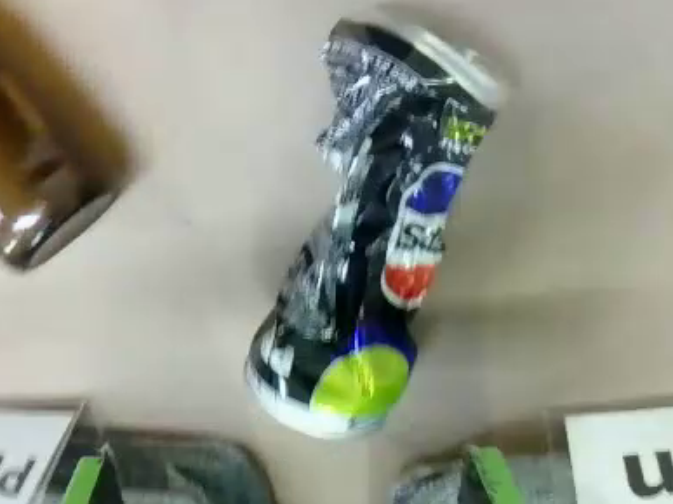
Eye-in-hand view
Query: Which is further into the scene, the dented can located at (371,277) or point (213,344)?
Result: point (213,344)
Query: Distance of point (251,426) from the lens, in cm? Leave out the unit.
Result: 26.9
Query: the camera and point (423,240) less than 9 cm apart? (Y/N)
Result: N
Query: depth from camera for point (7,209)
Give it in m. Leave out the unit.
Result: 0.199
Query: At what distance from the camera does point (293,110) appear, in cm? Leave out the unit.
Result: 22.3
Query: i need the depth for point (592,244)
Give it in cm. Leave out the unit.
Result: 21.9
